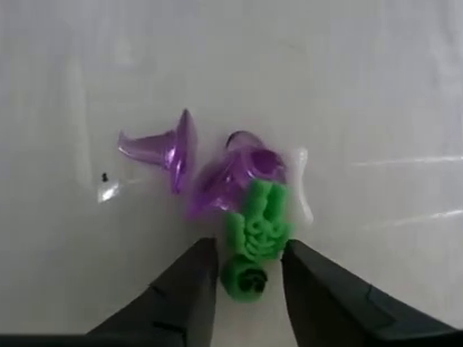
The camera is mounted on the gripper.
The lateral move that lines the hand up with the purple cone-shaped trinket at (161,150) is 3 cm to the left.
To face the purple cone-shaped trinket at (161,150) head-on, the arm should shift in its camera frame up.
The purple cone-shaped trinket at (161,150) sits 11 cm from the camera.
